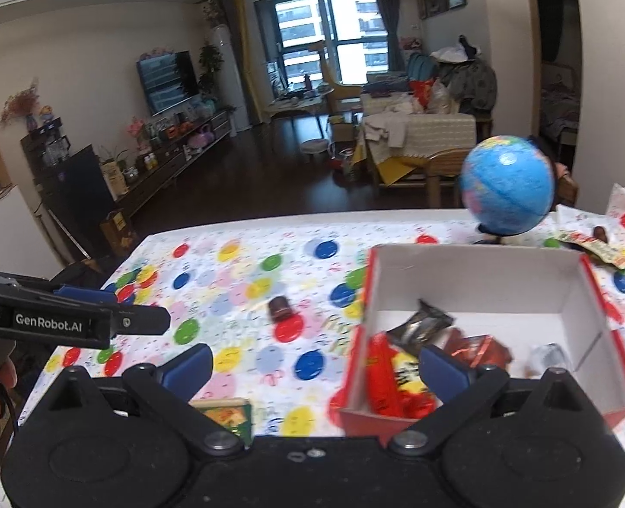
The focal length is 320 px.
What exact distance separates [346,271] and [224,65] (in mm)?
4673

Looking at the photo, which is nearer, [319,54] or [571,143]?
[571,143]

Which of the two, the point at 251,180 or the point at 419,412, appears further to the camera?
the point at 251,180

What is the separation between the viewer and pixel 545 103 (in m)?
2.571

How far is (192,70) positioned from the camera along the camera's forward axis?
3676 millimetres

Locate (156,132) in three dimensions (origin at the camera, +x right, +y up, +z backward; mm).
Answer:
(-1700, 1346, -3059)

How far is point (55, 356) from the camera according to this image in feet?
1.509

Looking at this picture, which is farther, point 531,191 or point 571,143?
point 571,143

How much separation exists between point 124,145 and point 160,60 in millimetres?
1263

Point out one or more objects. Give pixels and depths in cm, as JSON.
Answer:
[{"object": "flat green-and-orange packet", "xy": [229, 416], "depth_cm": 32.9}, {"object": "blue globe", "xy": [506, 185], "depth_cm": 33.6}]

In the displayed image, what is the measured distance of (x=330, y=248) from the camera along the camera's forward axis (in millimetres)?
572

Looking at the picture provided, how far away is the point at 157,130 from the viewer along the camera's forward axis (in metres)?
3.083

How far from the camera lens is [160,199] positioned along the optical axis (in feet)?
9.849

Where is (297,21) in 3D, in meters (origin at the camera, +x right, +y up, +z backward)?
(-0.241, 3.512, -3.939)

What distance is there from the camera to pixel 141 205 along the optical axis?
258.7 centimetres

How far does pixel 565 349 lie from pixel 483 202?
0.225 m

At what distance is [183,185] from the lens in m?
3.199

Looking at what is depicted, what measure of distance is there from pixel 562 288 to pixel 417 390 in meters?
0.260
